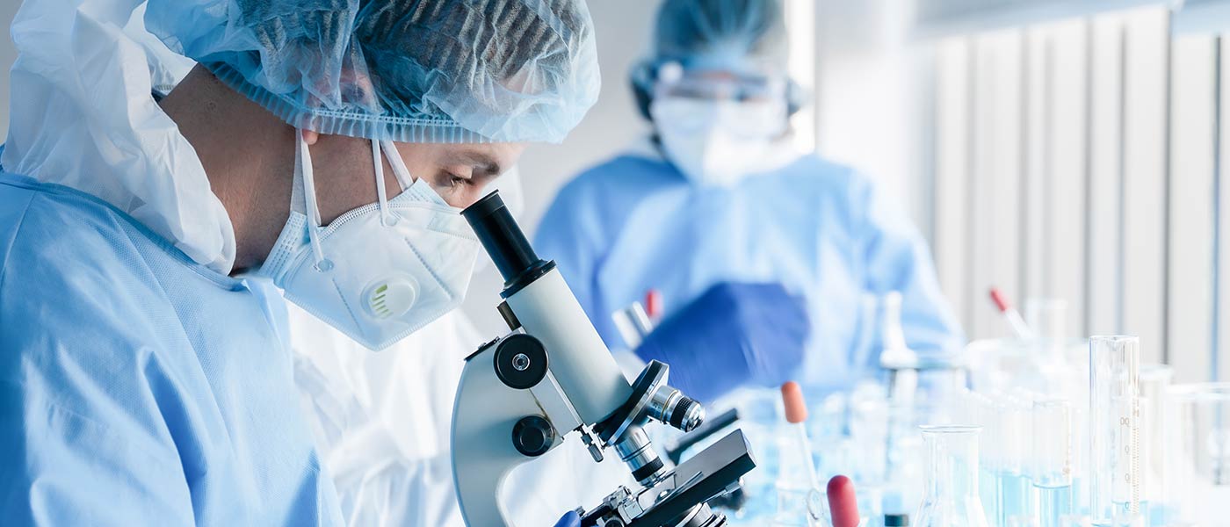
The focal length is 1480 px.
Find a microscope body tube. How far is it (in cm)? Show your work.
Position in the image: (571, 347)
Endpoints: (531, 283), (611, 413)
Span in pixels = √((611 - 531)² + (413 - 283)²) = 153 px
True span ≈ 10.3 cm
Depth = focal length · true span / span in pixels = 1480 · 10.3 / 153 = 99.6 cm
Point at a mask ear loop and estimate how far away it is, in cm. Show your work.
Position in the image: (310, 200)
Endpoints: (297, 128), (322, 270)
Span in pixels = √((322 - 297)² + (270 - 128)²) = 144 px
True span ≈ 10.5 cm
Depth = focal length · true span / span in pixels = 1480 · 10.5 / 144 = 107.9 cm
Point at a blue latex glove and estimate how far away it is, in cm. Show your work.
Position in the image: (731, 339)
Endpoints: (641, 357), (807, 320)
Span in pixels = √((807 - 641)² + (357 - 320)²) = 170 px
True span ≈ 16.0 cm
Depth = focal length · true span / span in pixels = 1480 · 16.0 / 170 = 139.3 cm
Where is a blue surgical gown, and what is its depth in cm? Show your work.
Position in the image: (753, 243)
Endpoints: (546, 214), (941, 295)
Span in pixels = √((941 - 546)² + (295 - 214)²) = 403 px
True span ≈ 57.3 cm
Depth = focal length · true span / span in pixels = 1480 · 57.3 / 403 = 210.4 cm
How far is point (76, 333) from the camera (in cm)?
96.4
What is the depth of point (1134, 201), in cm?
219.5
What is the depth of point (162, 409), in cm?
99.1
